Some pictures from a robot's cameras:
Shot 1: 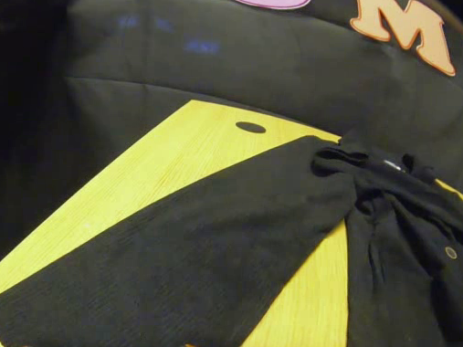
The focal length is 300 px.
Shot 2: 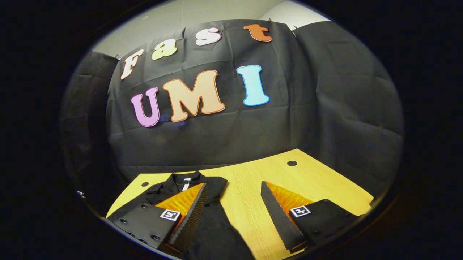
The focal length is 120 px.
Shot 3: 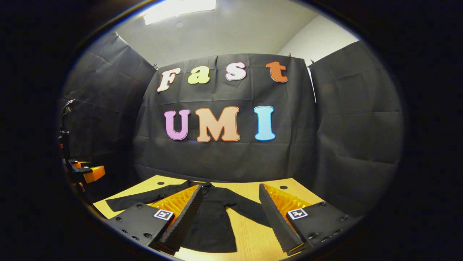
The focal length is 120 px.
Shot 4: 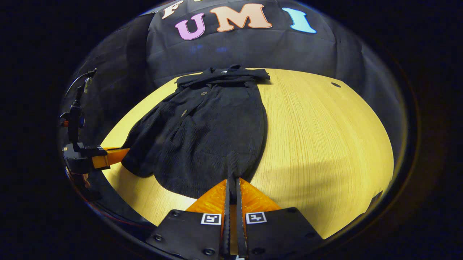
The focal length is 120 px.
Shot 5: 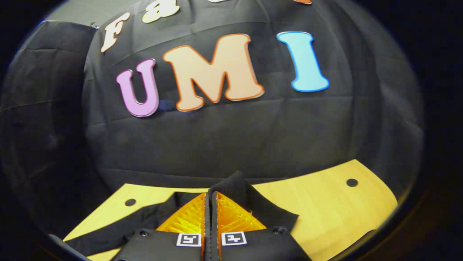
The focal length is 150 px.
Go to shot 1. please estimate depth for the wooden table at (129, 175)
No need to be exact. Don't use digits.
Twenty-four centimetres
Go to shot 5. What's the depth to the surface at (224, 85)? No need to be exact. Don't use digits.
Fifty-four centimetres
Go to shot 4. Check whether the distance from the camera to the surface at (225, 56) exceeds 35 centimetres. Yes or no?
Yes
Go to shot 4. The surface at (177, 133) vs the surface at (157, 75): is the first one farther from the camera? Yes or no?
No
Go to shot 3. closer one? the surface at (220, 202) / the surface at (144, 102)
The surface at (220, 202)
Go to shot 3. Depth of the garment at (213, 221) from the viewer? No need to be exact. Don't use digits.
Thirty-seven centimetres
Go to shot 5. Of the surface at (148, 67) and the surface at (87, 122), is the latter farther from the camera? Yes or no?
Yes
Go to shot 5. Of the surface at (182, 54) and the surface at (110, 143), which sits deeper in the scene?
The surface at (110, 143)
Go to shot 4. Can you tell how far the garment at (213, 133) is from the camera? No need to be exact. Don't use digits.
Twenty-two centimetres
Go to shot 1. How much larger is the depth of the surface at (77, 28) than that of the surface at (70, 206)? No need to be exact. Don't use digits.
Forty-eight centimetres
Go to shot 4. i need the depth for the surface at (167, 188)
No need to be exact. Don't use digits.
Sixteen centimetres
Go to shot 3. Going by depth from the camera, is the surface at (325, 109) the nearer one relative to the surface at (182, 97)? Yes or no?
Yes
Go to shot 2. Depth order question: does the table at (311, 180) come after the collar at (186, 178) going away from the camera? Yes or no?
No
